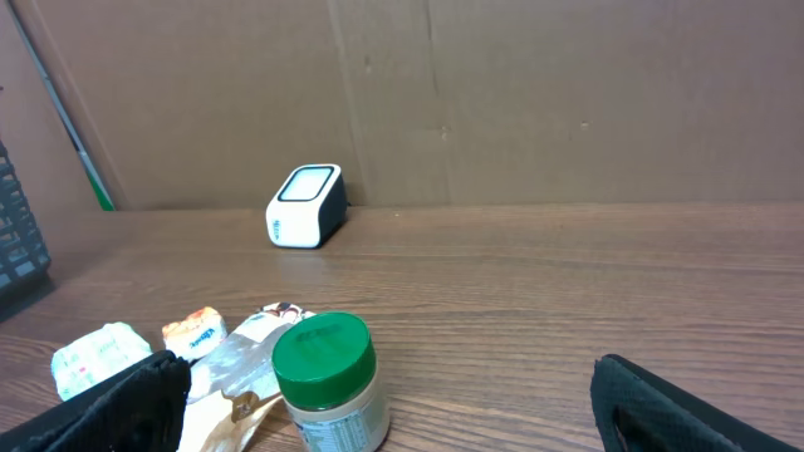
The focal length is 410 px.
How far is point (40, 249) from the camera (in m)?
0.567
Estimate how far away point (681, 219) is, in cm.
50.0
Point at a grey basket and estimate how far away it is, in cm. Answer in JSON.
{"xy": [23, 251], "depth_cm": 54.5}
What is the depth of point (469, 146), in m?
0.603
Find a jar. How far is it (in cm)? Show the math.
Location: (324, 358)
Opposite edges: (284, 398), (379, 374)
Apparent size = √((379 − 284)² + (398 − 374)²) = 98 px
Physical size ≈ 6.1 cm
Distance = focal length × physical size / apparent size = 410 × 6.1 / 98 = 25.5 cm
